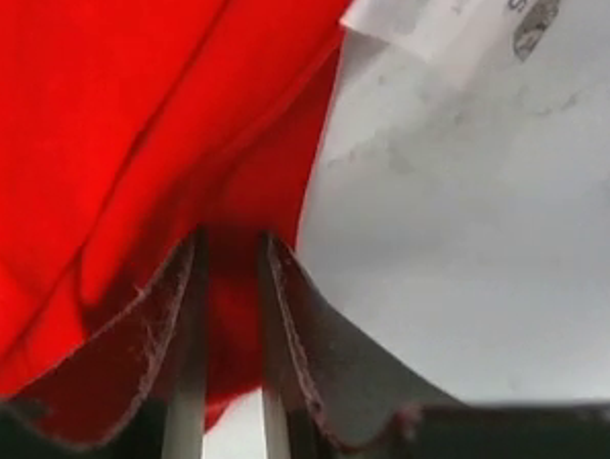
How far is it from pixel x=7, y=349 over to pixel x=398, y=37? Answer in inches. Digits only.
4.1
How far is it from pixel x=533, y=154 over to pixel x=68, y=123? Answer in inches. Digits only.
3.2
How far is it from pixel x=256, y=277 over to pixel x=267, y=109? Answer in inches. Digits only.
1.2
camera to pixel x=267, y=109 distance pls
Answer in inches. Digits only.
5.3
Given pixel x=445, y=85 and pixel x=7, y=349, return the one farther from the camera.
pixel x=7, y=349
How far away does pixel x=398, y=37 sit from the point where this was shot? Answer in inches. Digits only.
5.1
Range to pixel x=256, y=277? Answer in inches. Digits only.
5.8
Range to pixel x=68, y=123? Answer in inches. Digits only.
5.6
